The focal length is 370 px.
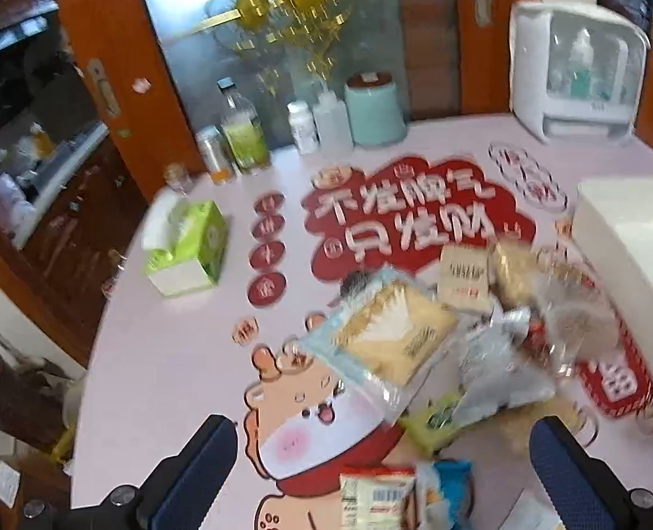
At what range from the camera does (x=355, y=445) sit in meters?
0.317

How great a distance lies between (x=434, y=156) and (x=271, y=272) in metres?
0.366

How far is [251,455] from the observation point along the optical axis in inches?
13.05

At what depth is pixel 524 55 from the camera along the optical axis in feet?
1.798

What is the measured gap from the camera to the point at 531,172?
560 mm

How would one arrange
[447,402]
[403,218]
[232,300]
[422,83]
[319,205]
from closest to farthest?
[447,402], [232,300], [403,218], [319,205], [422,83]

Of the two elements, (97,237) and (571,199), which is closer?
(571,199)

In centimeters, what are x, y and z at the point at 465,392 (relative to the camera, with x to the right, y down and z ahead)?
(12.6, 11.5, 30.2)

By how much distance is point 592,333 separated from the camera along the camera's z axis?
272 millimetres

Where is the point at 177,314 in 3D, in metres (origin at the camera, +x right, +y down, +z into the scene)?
(-0.218, 0.066, 0.499)

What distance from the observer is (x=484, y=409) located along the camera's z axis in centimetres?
27.3

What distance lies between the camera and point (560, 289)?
0.306 m

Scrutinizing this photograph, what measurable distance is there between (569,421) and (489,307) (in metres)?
0.145

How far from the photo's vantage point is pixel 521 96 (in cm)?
62.5

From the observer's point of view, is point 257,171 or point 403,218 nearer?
point 403,218

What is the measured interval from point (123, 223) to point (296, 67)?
146.7 centimetres

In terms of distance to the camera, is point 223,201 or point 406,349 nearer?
point 406,349

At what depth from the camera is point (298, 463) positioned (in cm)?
31.6

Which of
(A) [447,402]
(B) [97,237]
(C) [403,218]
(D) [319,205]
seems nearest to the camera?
(A) [447,402]

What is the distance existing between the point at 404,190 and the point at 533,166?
250mm

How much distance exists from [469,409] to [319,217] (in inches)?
14.91

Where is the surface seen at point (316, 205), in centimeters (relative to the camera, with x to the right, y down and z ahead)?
(-1.8, -9.8, 59.9)

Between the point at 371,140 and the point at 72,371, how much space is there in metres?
1.442
